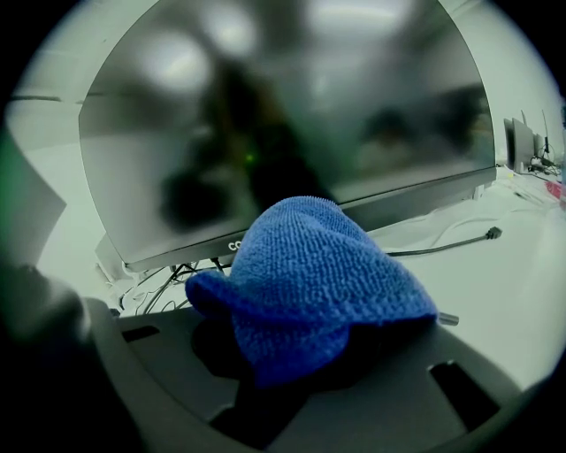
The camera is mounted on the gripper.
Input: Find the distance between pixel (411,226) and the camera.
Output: 7.8 in
